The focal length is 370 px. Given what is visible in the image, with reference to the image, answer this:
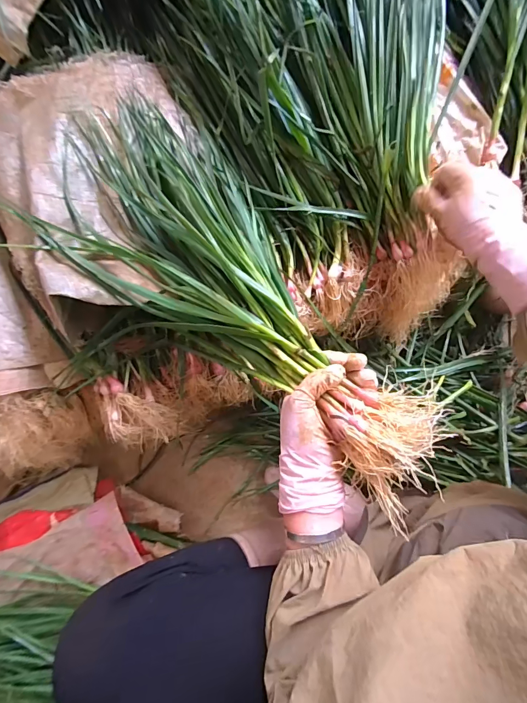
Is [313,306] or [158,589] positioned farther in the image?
[313,306]

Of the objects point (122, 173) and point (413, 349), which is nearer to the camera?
point (122, 173)

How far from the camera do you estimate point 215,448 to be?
756 millimetres

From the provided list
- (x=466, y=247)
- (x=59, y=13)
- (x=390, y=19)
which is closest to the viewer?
(x=466, y=247)

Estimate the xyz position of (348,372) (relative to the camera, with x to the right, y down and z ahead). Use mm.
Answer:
(92, 23, 393)

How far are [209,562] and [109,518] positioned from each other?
1.226 ft

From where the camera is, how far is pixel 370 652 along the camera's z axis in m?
0.206

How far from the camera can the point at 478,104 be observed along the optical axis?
0.537 m

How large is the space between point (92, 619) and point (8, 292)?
1.768 ft

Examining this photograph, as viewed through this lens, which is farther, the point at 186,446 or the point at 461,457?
the point at 186,446

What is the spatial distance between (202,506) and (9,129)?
2.365 feet

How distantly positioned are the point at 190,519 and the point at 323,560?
0.477 metres

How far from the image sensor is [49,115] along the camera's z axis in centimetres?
53.7

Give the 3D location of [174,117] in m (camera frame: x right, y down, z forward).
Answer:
(-0.133, -0.355, 0.574)

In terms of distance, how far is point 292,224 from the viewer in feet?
1.859

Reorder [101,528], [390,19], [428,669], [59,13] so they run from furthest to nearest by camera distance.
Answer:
[101,528] > [59,13] > [390,19] > [428,669]

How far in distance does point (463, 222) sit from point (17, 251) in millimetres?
603

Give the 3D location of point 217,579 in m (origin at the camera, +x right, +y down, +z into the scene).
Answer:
(-0.051, 0.258, 0.422)

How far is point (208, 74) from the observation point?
0.573 metres

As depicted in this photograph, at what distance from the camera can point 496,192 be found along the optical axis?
1.250ft

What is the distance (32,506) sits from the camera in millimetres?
794

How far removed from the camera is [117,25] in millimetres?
597

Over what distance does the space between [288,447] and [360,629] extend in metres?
0.168
